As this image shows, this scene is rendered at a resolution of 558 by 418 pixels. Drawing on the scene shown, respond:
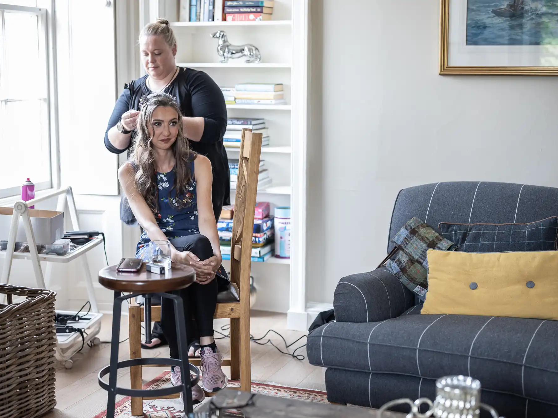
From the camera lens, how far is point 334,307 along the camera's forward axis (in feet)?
8.18

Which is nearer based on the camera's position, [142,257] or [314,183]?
[142,257]

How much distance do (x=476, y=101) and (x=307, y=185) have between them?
93cm

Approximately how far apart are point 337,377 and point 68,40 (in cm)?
236

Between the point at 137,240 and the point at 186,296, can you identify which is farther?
the point at 137,240

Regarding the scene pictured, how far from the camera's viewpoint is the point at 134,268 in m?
2.05

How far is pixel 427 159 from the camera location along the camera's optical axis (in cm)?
337

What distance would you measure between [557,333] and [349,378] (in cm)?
71

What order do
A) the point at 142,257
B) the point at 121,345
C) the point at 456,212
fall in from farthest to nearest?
the point at 121,345
the point at 456,212
the point at 142,257

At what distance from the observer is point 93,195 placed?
368cm

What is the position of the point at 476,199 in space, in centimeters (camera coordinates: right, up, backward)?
(80, 4, -273)

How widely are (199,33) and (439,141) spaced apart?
1533 millimetres

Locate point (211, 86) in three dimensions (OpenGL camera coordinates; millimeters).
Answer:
(-302, 553, -3001)

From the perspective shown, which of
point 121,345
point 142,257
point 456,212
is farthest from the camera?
point 121,345

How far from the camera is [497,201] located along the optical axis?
2.69 meters

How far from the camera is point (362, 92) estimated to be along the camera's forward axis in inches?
134

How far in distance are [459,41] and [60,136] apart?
218 centimetres

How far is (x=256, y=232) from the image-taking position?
3676 mm

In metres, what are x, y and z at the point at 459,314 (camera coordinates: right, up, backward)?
(0.66, -0.38, -2.44)

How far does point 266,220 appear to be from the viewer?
374 centimetres

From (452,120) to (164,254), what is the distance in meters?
1.78

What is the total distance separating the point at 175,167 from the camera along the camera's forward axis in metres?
2.60
